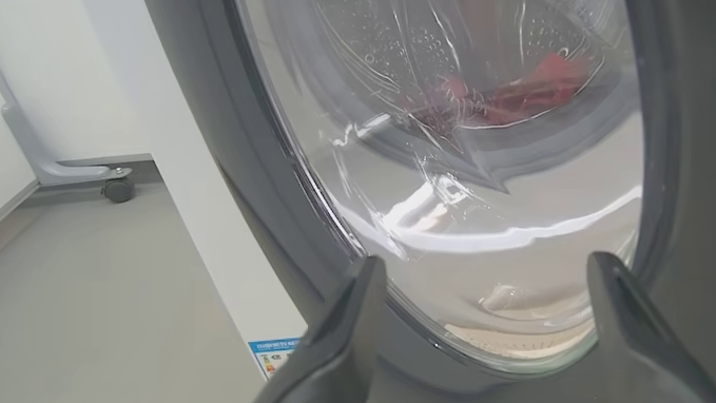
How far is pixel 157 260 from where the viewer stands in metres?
0.961

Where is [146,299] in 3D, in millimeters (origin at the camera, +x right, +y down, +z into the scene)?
(-320, 152, 881)

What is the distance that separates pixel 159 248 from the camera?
0.987 m

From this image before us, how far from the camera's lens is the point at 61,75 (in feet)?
3.533

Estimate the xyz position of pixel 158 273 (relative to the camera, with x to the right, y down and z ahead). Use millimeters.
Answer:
(-316, 119, 925)

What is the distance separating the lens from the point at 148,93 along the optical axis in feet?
1.379

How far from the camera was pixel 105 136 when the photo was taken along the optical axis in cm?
113.2

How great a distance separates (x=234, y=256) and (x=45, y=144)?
0.844 metres

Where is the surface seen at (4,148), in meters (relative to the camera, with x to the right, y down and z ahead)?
(-0.658, -0.100, 1.126)

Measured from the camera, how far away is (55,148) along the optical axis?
1170 millimetres

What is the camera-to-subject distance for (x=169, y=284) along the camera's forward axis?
901 millimetres

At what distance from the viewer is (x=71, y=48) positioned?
3.418 ft

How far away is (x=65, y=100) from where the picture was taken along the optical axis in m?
1.105
